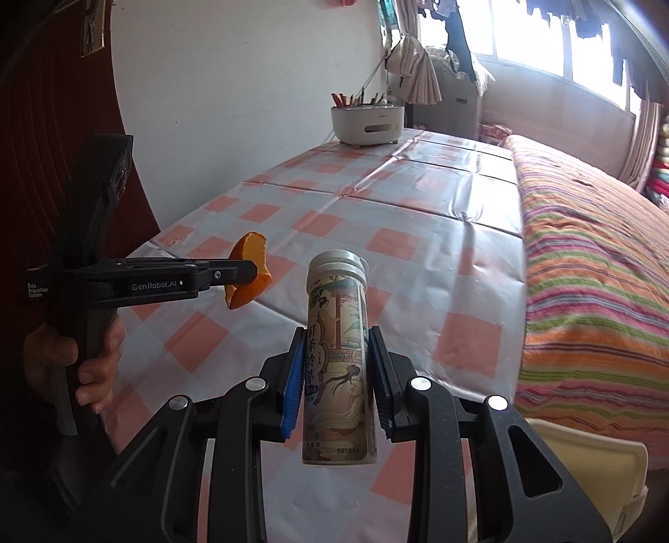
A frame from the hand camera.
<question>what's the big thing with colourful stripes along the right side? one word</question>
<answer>bedspread</answer>
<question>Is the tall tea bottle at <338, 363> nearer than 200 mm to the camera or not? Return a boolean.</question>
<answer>true</answer>
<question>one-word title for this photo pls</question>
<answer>Gripping</answer>
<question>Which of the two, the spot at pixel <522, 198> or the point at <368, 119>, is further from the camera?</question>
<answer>point at <368, 119></answer>
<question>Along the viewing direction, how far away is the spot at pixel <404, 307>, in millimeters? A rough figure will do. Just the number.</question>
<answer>230</answer>
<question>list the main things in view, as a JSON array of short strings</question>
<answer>["gripper", "handheld black device", "hand", "orange piece", "printed cylindrical container", "checked tablecloth", "white pen holder", "striped bedspread", "curtains", "window", "hanging clothes", "cream plastic bin"]</answer>
